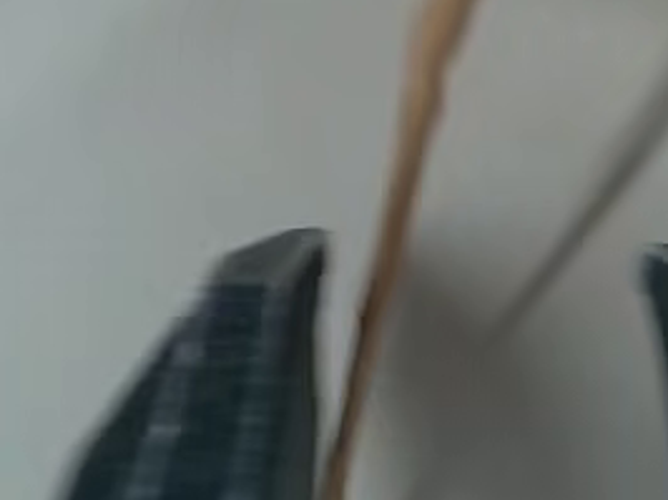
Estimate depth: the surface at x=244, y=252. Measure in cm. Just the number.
9.0

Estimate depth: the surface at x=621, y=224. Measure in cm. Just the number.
11.3

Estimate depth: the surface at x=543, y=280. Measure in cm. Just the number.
11.1

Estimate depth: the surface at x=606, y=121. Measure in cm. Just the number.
11.5

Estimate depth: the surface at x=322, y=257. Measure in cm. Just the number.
9.2

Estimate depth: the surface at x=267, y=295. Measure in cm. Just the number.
7.9

